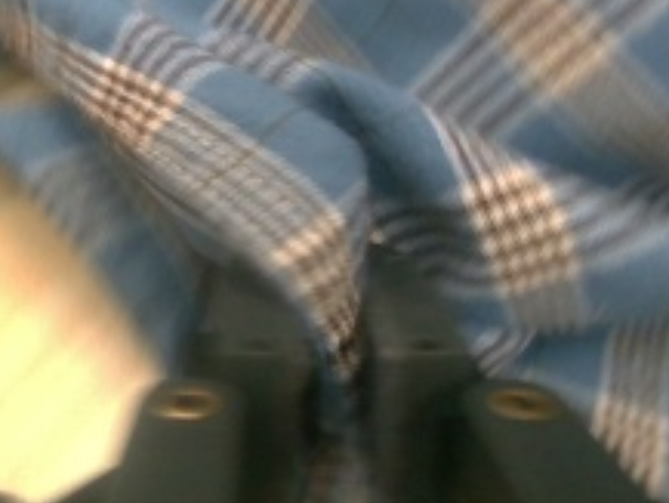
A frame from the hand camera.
Find out if the surface at (528, 44) is farther than 200mm from the camera
[A] Yes
[B] No
Answer: B
I'd like the distance from the camera to the surface at (177, 124).
[A] 197mm
[B] 96mm
[C] 137mm
Answer: B
Tell me if the surface at (562, 486) is nearer to the camera than 160mm.
[A] Yes
[B] No
Answer: A
